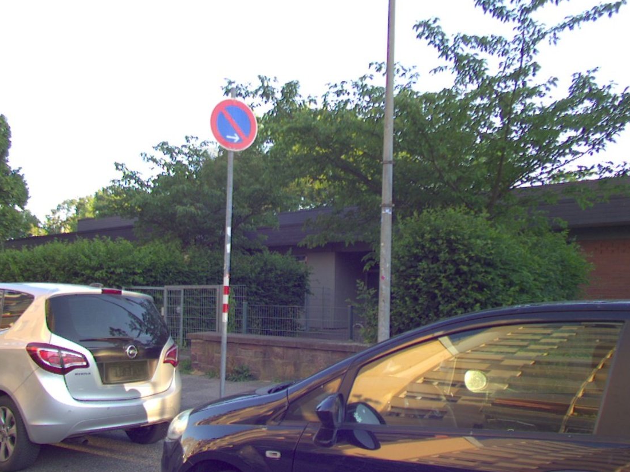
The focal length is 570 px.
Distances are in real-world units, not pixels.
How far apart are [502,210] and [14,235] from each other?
2219cm

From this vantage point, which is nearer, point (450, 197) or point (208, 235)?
point (450, 197)

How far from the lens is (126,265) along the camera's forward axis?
475 inches

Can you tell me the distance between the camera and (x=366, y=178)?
1189 cm

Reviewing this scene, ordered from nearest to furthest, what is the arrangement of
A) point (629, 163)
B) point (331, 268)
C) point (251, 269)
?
1. point (629, 163)
2. point (251, 269)
3. point (331, 268)

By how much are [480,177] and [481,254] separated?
286 cm

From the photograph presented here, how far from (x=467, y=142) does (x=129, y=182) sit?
10.3 m

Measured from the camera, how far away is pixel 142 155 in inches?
613

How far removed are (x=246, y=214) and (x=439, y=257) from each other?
7218mm

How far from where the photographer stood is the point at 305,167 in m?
13.0

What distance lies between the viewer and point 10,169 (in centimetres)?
2821

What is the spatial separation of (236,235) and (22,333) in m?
11.9

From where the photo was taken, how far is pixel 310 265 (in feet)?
69.1

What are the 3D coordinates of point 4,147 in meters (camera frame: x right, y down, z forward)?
(-13.34, -3.72, 23.39)

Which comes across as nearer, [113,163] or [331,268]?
[113,163]

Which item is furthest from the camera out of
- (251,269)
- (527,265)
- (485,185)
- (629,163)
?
(251,269)

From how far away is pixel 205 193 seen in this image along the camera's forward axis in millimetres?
14305

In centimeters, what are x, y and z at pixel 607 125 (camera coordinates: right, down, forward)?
(465, -171, 997)

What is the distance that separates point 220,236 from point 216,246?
422 mm

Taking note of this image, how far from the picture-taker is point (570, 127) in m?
11.6

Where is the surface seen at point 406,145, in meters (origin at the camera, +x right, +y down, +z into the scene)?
(1.39, -1.37, 9.23)

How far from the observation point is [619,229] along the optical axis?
16.1 metres
